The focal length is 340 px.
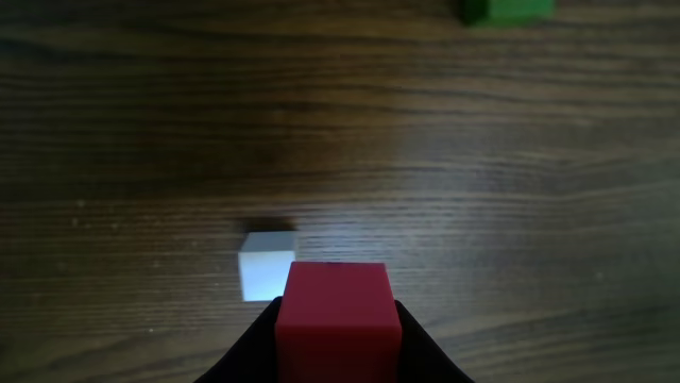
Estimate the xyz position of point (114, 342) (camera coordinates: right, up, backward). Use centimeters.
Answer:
(-12.7, -8.7, -19.8)

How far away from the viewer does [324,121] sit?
173mm

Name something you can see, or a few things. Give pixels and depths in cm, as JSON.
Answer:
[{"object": "red cube", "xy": [339, 298], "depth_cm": 8.2}, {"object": "white cube", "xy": [266, 269], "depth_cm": 15.9}]

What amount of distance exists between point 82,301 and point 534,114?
26.6 centimetres

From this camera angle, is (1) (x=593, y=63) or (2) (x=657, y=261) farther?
(2) (x=657, y=261)

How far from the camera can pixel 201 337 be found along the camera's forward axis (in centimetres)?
19.9

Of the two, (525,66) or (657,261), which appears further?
(657,261)

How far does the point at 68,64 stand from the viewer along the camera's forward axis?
0.162 metres

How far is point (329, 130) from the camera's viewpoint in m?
0.174

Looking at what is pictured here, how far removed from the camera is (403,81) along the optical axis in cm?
17.1

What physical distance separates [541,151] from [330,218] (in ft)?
0.386

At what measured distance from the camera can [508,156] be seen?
0.182 meters

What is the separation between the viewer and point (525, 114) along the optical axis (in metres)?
0.177

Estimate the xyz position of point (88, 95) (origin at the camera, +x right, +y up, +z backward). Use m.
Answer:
(-0.119, 0.047, -0.166)

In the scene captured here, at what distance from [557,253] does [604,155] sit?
5.9cm

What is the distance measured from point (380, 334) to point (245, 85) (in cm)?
13.6

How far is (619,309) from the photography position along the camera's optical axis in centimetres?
20.6
